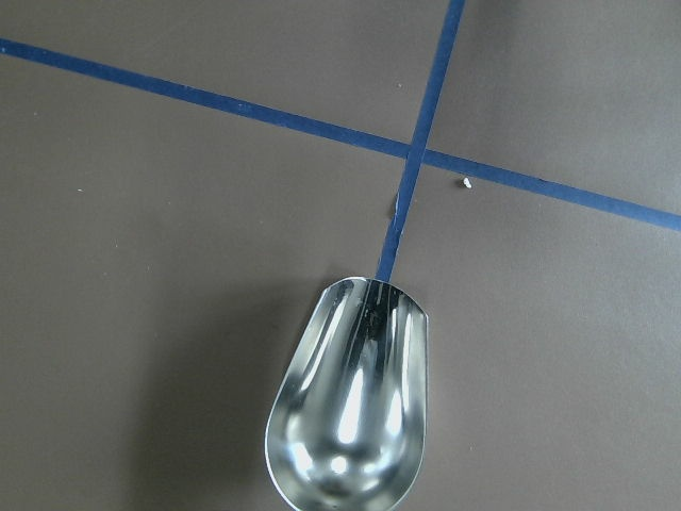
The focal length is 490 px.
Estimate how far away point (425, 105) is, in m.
0.335
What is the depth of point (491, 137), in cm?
33.6
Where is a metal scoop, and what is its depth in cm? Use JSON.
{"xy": [346, 425], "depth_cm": 31.5}
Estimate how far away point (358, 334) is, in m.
0.321
